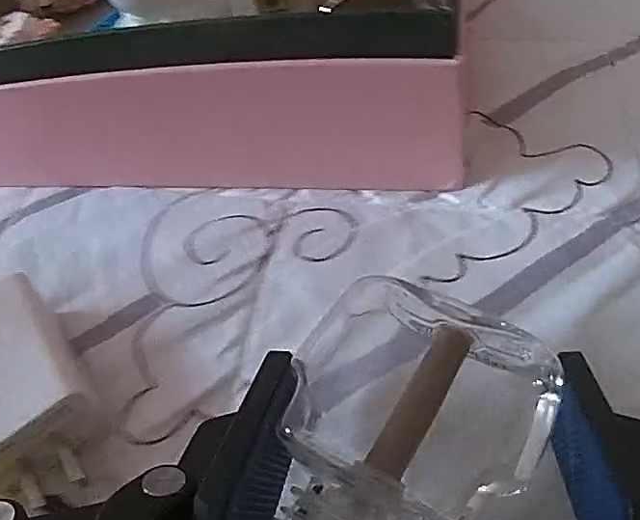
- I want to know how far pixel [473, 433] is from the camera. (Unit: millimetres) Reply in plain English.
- The camera is 102 mm from pixel [473, 433].
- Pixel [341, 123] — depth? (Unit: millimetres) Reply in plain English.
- I'd say 161 mm.
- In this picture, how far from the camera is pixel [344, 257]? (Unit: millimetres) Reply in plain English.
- Roughly 162 mm.
